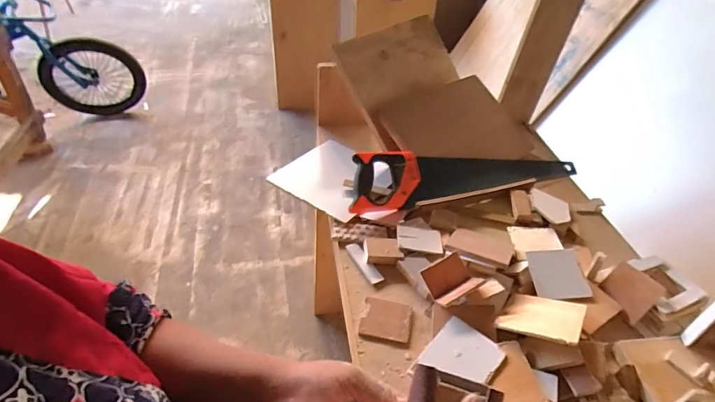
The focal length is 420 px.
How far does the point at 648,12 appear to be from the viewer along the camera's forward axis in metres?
1.21

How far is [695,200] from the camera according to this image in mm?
1046

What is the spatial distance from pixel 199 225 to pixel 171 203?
17.3 cm

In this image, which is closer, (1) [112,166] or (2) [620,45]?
(2) [620,45]

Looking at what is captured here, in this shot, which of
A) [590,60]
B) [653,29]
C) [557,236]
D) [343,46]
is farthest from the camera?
[590,60]

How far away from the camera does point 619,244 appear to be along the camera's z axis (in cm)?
80.3

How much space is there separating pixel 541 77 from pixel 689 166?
0.48 meters

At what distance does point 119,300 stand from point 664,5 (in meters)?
1.46

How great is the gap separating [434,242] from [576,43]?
3.546 feet

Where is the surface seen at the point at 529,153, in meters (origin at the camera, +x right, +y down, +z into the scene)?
(0.395, -0.108, 0.956)

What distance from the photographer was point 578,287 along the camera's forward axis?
0.65 meters

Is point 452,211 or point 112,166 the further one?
point 112,166

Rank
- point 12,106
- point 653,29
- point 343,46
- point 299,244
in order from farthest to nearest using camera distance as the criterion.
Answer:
1. point 12,106
2. point 299,244
3. point 653,29
4. point 343,46

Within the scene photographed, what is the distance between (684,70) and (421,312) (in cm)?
104.4

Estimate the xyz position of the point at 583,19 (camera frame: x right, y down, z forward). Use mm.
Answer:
(743, -595, 1373)

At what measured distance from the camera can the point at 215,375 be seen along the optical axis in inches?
14.54

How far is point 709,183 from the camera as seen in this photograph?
1.03m

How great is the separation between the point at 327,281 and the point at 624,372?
856 millimetres

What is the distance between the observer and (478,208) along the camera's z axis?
803 mm

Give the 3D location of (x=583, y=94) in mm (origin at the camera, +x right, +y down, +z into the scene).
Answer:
(743, -349, 1373)

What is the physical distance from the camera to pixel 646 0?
48.61 inches

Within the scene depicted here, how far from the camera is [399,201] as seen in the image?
0.76m

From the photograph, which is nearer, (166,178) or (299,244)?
(299,244)
